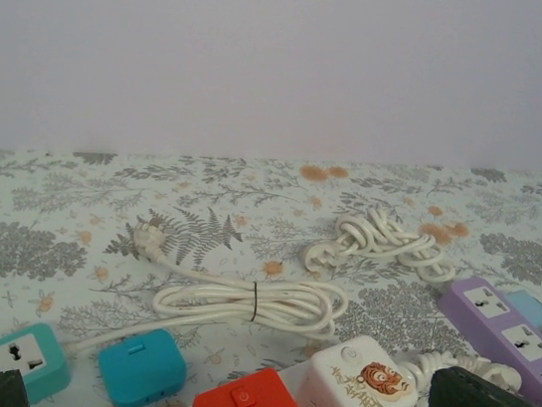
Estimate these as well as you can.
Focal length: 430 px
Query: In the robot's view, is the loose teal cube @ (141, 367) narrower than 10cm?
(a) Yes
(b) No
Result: (a) Yes
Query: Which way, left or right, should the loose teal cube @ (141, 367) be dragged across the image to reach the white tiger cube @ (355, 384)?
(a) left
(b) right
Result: (b) right
